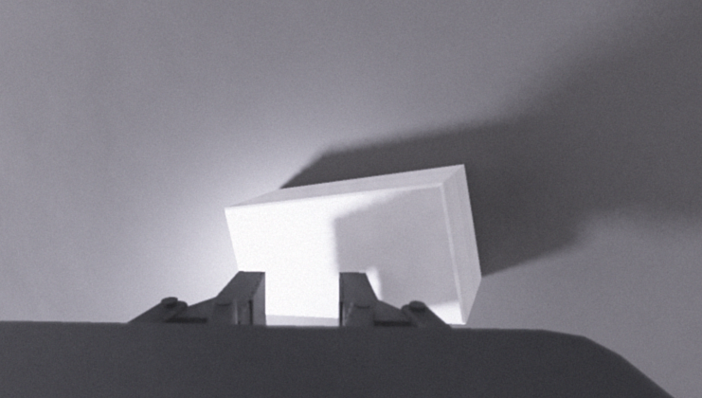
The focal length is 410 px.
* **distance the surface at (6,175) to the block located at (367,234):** 34.4 centimeters
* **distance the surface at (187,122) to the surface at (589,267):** 21.1 centimeters
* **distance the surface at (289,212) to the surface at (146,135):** 14.0 centimeters
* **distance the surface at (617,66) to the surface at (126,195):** 27.6 centimeters
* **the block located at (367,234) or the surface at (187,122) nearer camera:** The block located at (367,234)
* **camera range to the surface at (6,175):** 32.7 centimeters
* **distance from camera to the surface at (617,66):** 14.3 centimeters
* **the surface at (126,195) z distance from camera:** 26.7 centimeters
